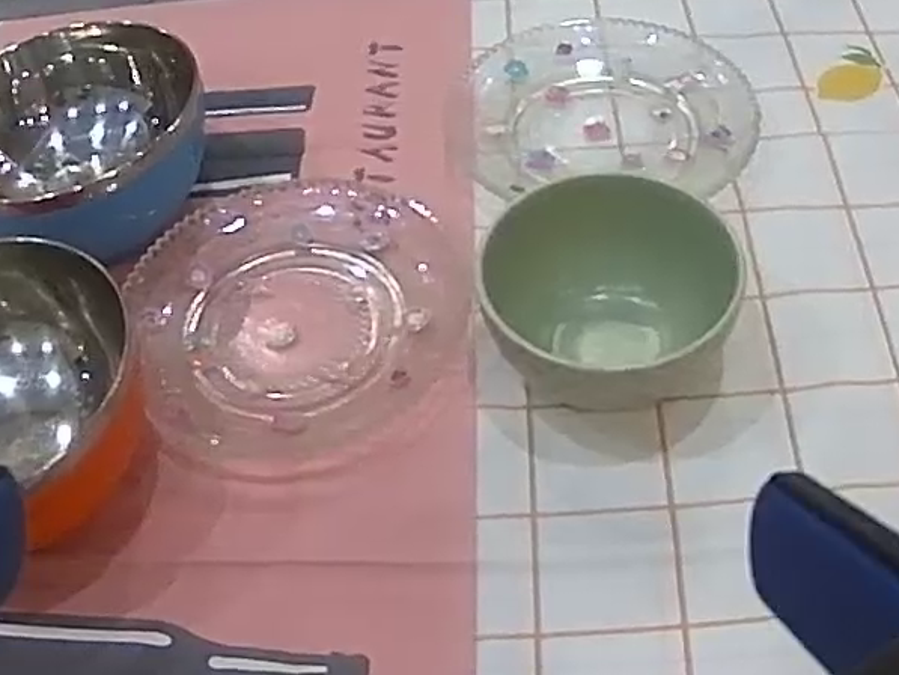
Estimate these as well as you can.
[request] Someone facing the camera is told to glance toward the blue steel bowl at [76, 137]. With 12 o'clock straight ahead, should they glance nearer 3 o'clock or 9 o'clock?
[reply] 3 o'clock.
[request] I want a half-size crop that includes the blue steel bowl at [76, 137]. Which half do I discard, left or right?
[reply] Right.
